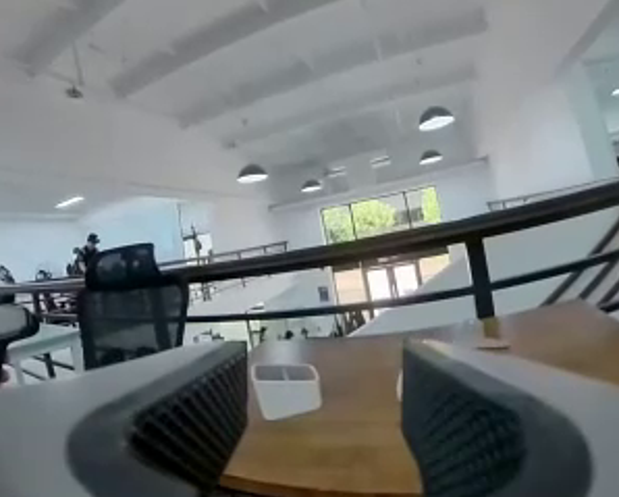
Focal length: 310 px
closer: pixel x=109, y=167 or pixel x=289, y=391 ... pixel x=289, y=391
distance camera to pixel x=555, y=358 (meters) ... 0.52
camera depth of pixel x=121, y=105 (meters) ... 4.17
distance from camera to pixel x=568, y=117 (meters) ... 2.70
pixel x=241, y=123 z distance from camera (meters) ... 5.52
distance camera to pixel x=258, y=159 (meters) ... 6.27
